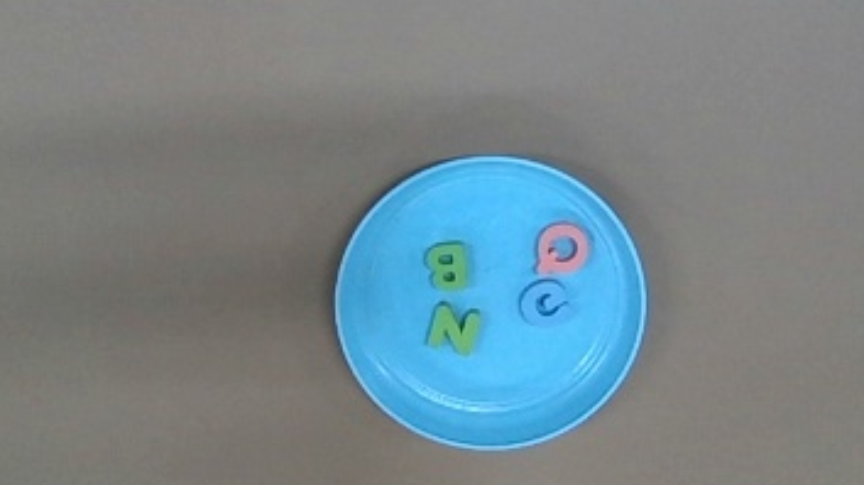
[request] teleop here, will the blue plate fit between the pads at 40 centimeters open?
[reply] yes
